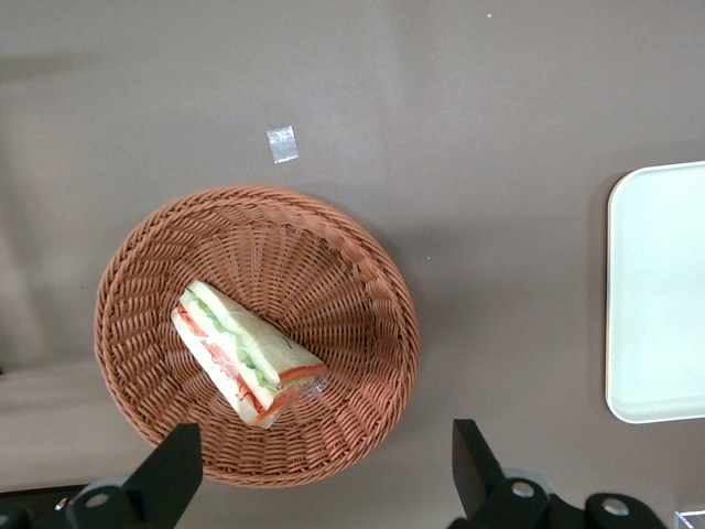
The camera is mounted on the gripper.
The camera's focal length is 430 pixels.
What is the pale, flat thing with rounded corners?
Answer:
A tray
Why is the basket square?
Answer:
The basket is actually round, not square.
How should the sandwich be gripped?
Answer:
Gently, without squashing it
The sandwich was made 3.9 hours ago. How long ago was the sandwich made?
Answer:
The sandwich was made 3.9 hours ago.
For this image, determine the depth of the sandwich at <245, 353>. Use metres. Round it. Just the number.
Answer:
0.34
